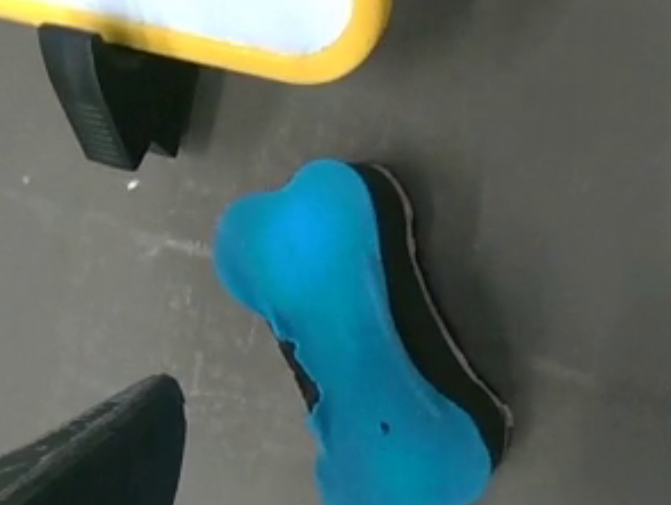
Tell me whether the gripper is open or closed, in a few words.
It looks open

distance from camera to the blue bone-shaped eraser at (354, 380)? Tell me briefly.
About 0.178 m.

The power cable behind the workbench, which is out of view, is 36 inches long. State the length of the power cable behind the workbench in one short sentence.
The power cable is 36 inches long.

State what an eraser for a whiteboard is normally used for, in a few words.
Wiping marker off a board

Depth to pixel (275, 85), please. Tell me briefly.
Maybe 0.203 m.

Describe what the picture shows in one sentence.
A blue and black bone-shaped eraser lies on a dark grey surface, near part of a white object with a yellow border and dark pieces at the left side.

